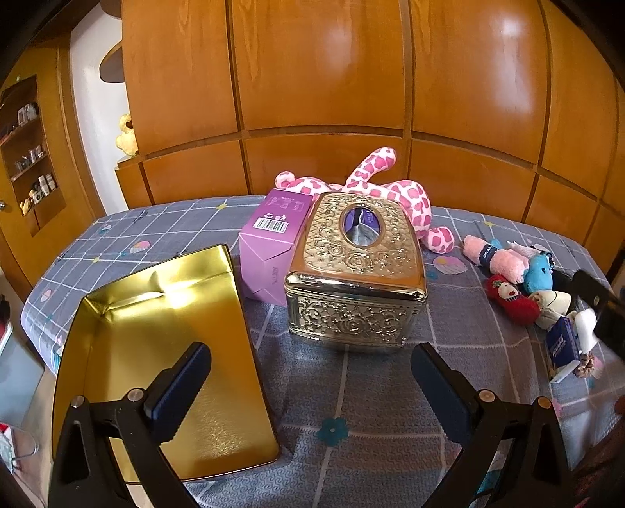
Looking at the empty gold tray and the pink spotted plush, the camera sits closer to the empty gold tray.
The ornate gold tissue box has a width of 0.11 m.
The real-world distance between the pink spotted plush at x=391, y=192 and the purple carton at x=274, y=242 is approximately 0.17 m.
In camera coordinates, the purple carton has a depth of 0.23 m.
